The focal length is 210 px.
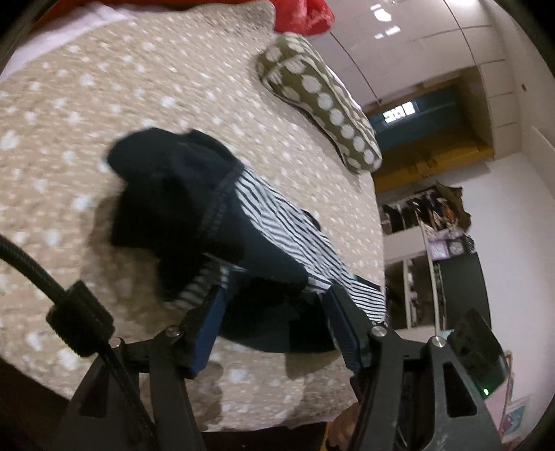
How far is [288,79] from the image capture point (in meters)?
0.318

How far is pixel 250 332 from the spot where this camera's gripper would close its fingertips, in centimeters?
6.5

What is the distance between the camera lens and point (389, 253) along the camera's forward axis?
1.688 m

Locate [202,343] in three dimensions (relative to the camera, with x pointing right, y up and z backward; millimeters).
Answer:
(-29, -44, -73)

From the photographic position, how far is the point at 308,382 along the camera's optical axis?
215 millimetres

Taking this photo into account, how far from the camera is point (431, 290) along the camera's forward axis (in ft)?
4.215

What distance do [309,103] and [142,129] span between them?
33.6 centimetres

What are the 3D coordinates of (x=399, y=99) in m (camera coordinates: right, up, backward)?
(1.591, 1.737, -2.021)

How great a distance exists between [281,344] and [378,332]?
0.138 meters

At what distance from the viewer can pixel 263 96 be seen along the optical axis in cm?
31.8

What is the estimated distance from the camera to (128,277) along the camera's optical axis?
11.3 cm

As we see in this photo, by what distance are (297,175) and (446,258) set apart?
2088 mm

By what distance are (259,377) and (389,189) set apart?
2821mm

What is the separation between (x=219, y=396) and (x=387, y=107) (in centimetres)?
315.6

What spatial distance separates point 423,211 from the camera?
6.216 ft

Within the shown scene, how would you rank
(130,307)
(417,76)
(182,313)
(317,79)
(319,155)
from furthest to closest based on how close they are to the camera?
(417,76) → (319,155) → (317,79) → (182,313) → (130,307)

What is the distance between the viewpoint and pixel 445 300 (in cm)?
137.0

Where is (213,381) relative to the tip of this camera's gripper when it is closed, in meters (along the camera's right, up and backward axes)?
(-0.051, -0.085, -0.007)

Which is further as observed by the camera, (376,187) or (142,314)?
(376,187)

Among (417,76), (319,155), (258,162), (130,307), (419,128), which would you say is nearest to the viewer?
(130,307)

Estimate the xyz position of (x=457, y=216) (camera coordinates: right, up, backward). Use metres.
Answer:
(1.859, 0.174, -1.607)

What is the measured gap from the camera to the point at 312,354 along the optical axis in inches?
9.14

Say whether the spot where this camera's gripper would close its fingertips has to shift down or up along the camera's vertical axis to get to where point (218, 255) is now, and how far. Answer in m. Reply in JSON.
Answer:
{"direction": "up", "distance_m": 0.022}

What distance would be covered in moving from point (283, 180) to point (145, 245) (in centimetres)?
19.8

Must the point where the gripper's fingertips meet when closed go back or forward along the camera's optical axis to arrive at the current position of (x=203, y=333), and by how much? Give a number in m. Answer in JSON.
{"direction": "back", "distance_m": 0.054}

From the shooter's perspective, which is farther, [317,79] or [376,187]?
[376,187]

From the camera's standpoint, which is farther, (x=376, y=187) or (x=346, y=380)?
(x=376, y=187)
